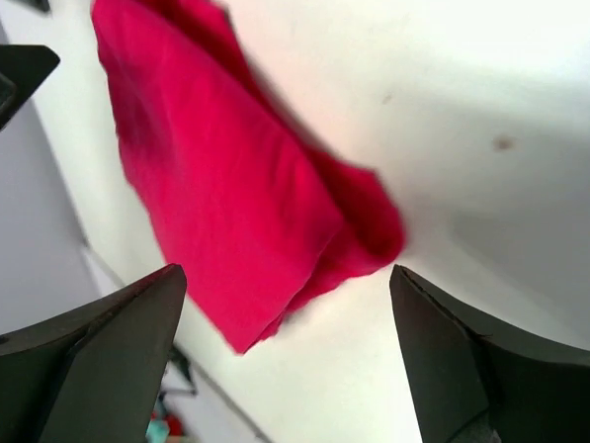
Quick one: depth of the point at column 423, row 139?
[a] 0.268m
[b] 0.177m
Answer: b
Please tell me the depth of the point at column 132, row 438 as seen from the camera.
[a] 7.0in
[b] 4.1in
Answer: b
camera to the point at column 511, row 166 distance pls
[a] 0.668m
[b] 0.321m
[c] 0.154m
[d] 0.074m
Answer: c
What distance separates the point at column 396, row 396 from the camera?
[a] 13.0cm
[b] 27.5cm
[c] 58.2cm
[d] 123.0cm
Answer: b
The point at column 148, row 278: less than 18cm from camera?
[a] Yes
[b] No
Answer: a
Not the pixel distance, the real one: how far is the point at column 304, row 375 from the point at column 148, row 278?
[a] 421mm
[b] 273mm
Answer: b
